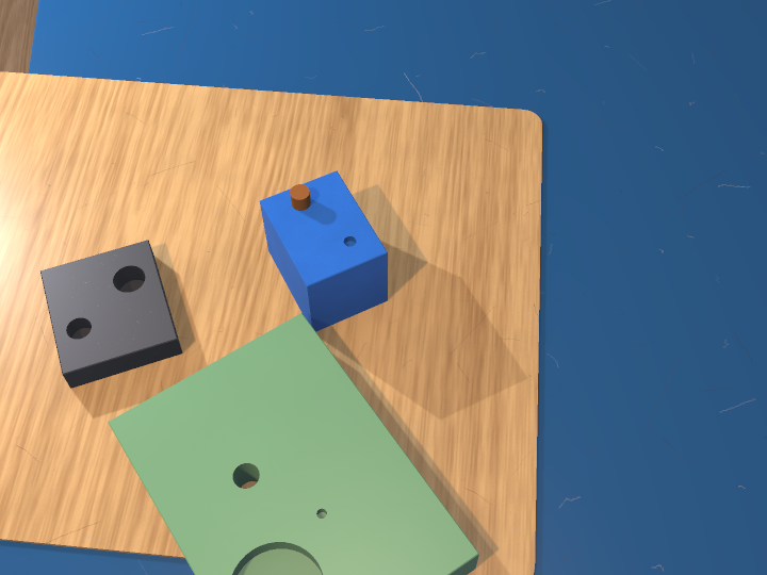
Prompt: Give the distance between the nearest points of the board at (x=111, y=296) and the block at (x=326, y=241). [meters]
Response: 0.07

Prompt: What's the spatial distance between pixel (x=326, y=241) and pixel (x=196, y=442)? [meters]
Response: 0.13

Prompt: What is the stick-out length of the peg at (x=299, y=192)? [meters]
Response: 0.01

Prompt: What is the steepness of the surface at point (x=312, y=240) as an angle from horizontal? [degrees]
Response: 0

